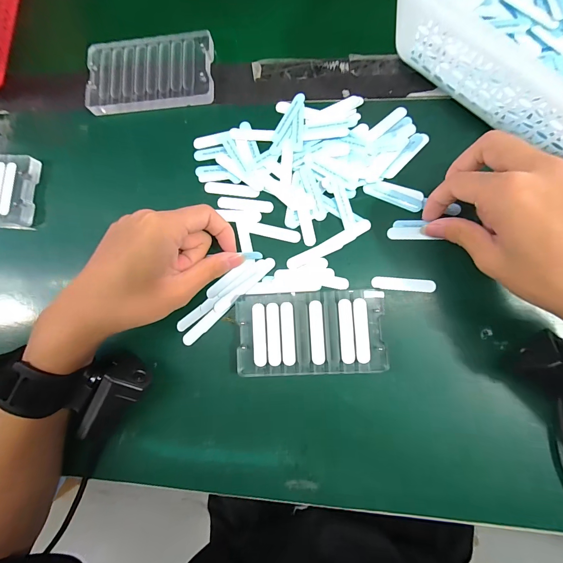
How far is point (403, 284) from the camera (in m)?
0.250
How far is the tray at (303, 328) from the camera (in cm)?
25.2
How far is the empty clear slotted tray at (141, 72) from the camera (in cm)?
28.9
